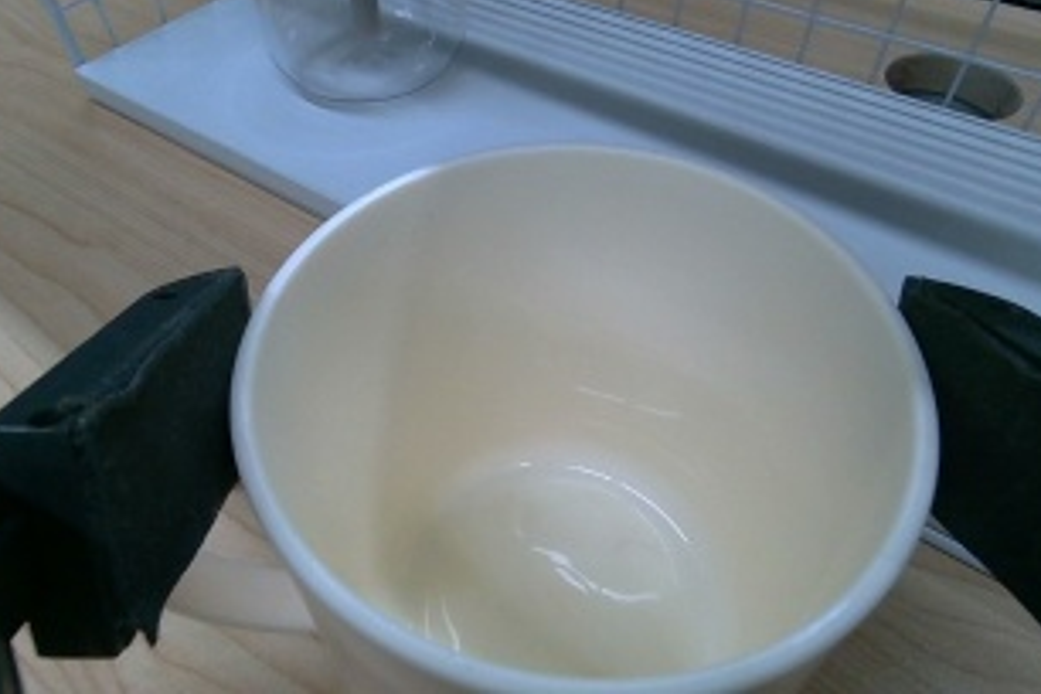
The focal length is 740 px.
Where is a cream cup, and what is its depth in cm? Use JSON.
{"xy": [583, 423], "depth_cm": 14.8}
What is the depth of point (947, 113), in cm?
24.5
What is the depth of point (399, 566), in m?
0.131
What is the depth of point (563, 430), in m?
0.150
